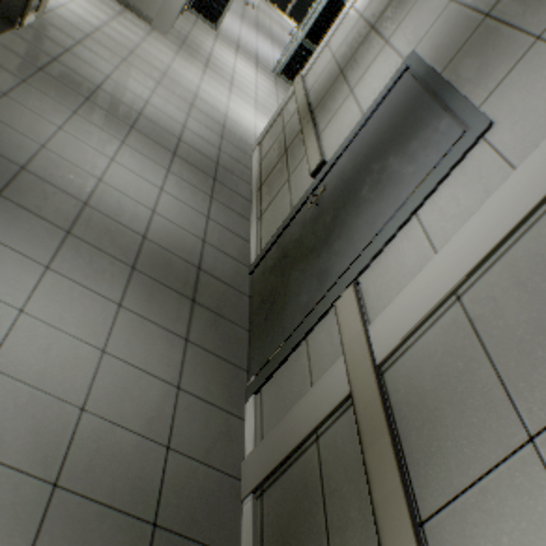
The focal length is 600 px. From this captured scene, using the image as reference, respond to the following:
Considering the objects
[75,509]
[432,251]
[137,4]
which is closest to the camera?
[75,509]

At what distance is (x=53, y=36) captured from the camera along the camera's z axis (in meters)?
7.01

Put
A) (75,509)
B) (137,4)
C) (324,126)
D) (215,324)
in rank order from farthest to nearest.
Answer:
(137,4), (324,126), (215,324), (75,509)

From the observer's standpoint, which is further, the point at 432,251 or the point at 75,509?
the point at 432,251

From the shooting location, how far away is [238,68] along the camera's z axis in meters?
11.9

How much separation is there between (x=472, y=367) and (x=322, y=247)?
2.05 m

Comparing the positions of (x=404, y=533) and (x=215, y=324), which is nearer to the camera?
(x=404, y=533)

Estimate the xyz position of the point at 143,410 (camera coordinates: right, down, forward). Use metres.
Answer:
(-0.73, 0.78, 3.26)

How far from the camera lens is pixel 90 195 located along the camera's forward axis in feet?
15.6

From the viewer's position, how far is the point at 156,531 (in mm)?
2686

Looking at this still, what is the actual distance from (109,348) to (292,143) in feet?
12.5

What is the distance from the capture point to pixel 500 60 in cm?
334

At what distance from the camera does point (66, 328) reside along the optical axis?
3.41 metres

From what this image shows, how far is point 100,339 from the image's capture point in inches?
138

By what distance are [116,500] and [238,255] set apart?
311 cm

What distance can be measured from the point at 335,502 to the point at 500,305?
1054 mm

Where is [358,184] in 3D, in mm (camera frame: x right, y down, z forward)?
(576, -584, 4187)

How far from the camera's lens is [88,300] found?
12.2 ft

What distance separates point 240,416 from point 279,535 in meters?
1.10

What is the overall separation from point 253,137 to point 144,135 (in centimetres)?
273

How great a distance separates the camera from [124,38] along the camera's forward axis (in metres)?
8.71

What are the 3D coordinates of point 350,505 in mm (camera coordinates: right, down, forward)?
(315, 960, 2369)

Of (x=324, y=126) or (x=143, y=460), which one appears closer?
(x=143, y=460)
